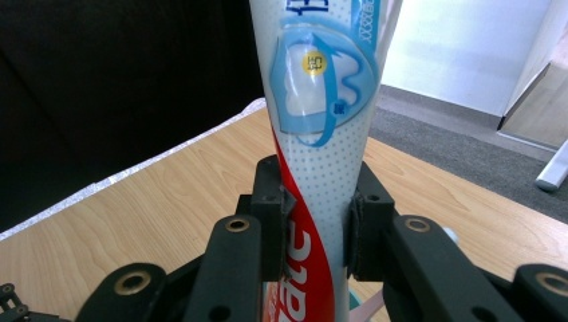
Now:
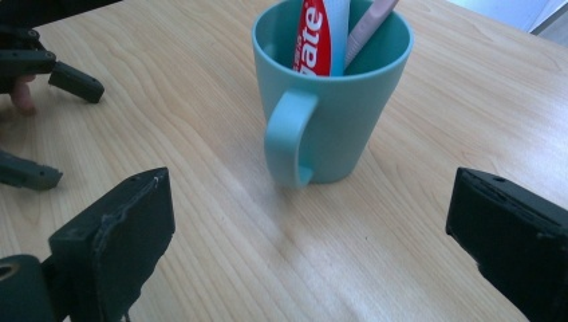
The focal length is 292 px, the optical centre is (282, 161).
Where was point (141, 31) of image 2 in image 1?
[125, 225]
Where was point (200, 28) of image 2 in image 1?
[182, 218]
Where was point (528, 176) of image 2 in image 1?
out of view
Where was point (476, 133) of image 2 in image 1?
out of view
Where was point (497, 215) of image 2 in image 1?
on the gripper
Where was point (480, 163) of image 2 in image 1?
out of view
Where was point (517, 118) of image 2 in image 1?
out of view
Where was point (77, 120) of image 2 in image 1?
out of view
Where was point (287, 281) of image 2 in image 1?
out of view
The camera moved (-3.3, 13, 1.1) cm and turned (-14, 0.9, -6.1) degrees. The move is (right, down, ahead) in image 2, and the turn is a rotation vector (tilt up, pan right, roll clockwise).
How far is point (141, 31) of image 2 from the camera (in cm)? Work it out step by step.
Match in image 1: (125, 225)
Lens distortion: small
Without the rotation = (125, 225) rotated by (14, -0.9, 6.1) degrees = (120, 136)
Shift in y = 136 - 31 = 105 px
Pixels from centre = 136 - 161 = -25 px
Depth = (focal length × move down - pixels from centre × move ahead) / shift = (292 × 13 - (-25) × 1.1) / 105 = (3796 - (-27.5)) / 105 = 3823.5 / 105 = 36.4 cm
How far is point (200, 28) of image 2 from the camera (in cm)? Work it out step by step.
Match in image 1: (182, 218)
Lens distortion: small
Without the rotation = (182, 218) rotated by (14, -0.9, 6.1) degrees = (176, 135)
Shift in y = 135 - 28 = 107 px
Pixels from centre = 135 - 161 = -26 px
Depth = (focal length × move down - pixels from centre × move ahead) / shift = (292 × 13 - (-26) × 1.1) / 107 = (3796 - (-28.6)) / 107 = 3824.6 / 107 = 35.7 cm
